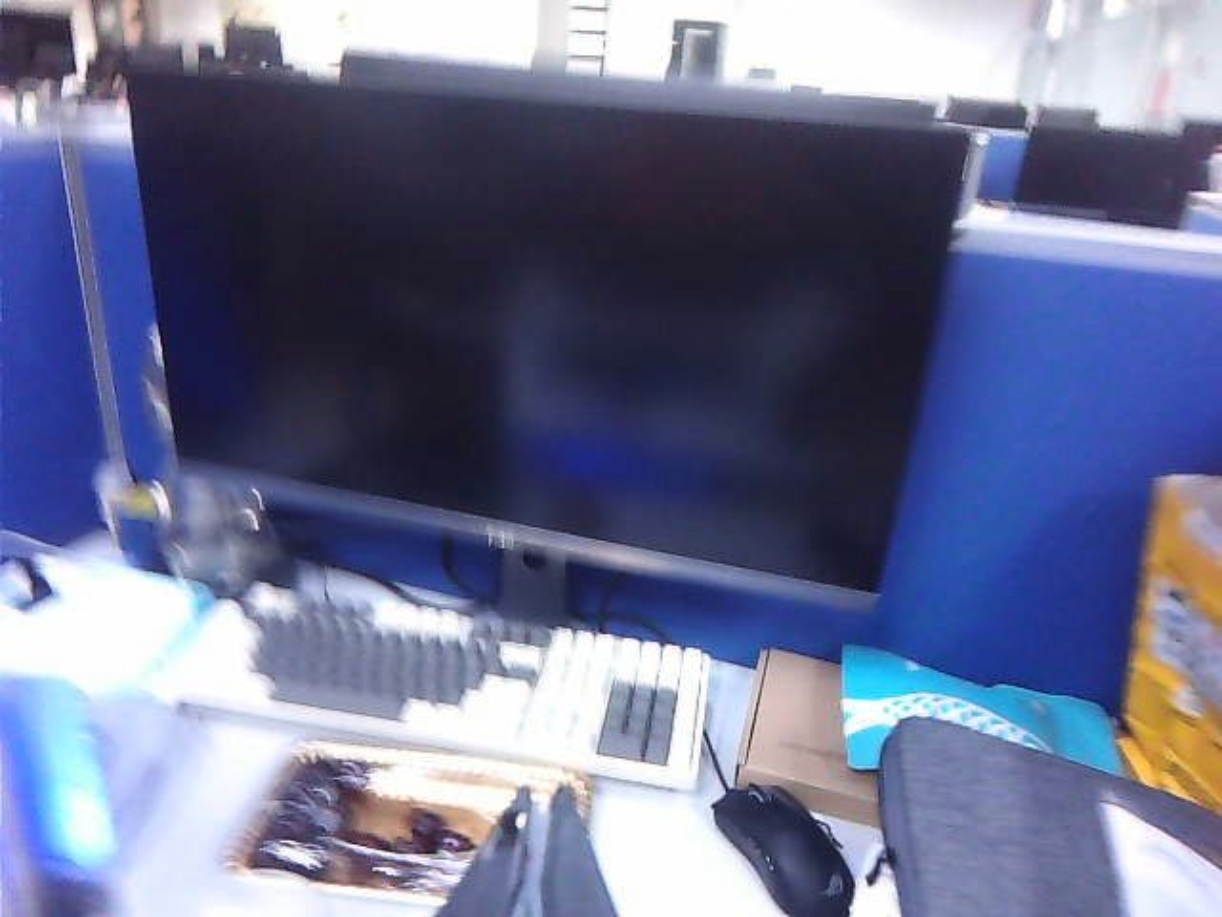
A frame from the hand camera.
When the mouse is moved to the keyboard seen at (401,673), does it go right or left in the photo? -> left
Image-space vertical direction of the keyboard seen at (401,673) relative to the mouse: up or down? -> up
